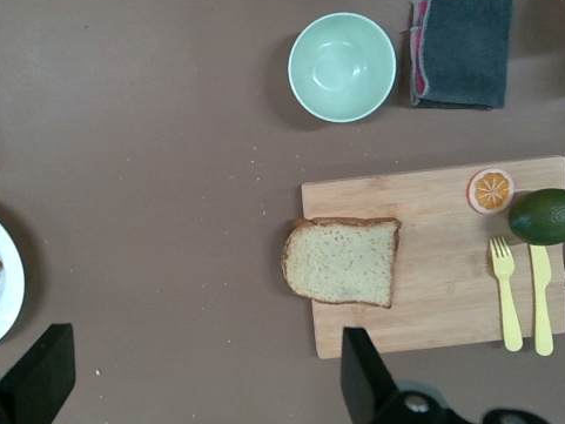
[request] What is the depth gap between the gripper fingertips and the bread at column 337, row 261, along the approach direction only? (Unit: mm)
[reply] About 391 millimeters.
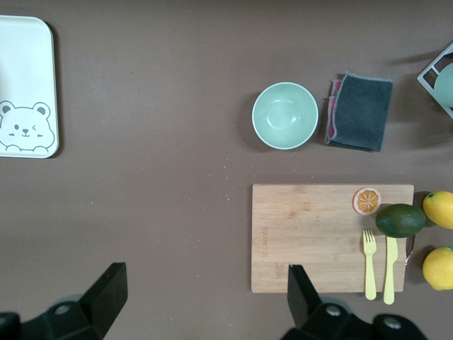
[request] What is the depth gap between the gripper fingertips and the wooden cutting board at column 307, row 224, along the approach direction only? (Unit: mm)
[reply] About 394 millimeters.
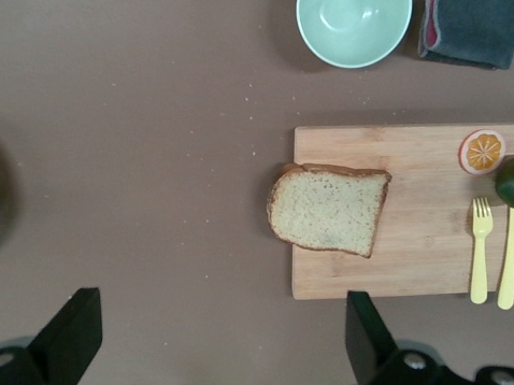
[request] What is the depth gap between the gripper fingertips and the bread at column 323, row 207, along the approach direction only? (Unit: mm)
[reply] About 342 millimeters.
